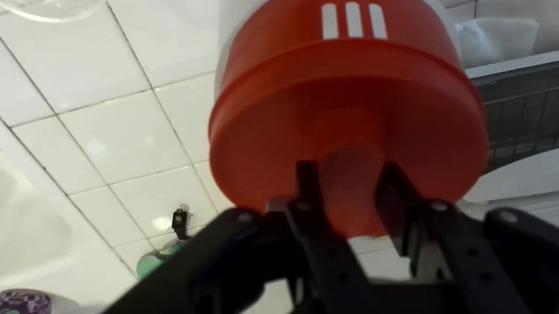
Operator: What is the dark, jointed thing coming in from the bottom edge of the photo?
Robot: It is a gripper.
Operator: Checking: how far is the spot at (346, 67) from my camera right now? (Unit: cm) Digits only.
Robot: 15.2
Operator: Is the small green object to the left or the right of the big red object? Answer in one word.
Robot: Left
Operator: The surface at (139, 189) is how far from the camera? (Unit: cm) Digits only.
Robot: 52.0
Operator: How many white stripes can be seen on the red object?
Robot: There are three white stripes.
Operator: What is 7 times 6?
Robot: It is 42
